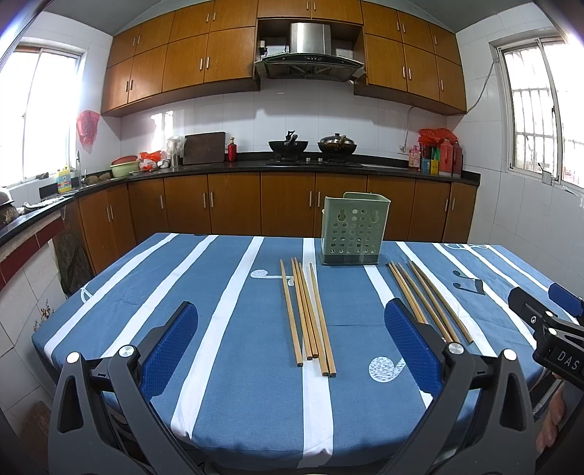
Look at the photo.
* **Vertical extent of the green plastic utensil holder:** 142 mm
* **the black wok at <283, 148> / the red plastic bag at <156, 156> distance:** 1322 mm
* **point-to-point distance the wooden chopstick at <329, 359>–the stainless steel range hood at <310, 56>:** 1852 mm
